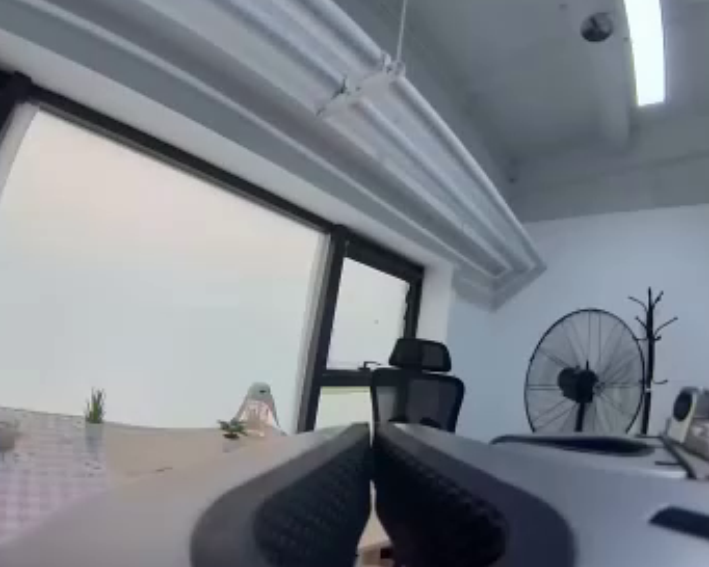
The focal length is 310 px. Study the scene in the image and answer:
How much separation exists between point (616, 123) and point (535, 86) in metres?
0.85

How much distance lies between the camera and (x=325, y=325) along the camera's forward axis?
1765mm

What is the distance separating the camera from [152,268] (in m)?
1.21

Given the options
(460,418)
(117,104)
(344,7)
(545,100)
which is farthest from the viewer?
(460,418)

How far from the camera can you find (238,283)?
1.48 metres

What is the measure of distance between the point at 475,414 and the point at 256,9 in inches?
125.52

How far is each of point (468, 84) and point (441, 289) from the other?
172.7 cm

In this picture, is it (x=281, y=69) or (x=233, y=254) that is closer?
(x=281, y=69)

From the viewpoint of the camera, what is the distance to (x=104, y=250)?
1.07 meters

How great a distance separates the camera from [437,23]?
68.33 inches

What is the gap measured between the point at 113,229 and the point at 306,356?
113.2 centimetres

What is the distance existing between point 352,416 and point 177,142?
1828 mm

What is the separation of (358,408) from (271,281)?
1043mm

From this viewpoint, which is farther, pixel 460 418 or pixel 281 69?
pixel 460 418

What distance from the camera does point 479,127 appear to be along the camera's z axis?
2.61 m

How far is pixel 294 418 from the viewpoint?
1678 mm

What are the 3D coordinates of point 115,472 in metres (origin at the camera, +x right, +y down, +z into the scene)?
(-0.542, 0.431, 0.561)

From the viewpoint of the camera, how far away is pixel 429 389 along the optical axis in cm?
164.1

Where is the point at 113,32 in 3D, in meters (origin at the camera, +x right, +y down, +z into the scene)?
(-0.838, -0.844, 0.740)

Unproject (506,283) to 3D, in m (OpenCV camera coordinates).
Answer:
(1.479, 0.008, 2.870)

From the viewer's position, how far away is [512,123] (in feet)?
8.33

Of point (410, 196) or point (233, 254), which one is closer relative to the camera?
point (233, 254)

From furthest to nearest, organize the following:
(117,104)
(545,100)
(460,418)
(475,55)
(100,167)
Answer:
(460,418), (545,100), (475,55), (100,167), (117,104)
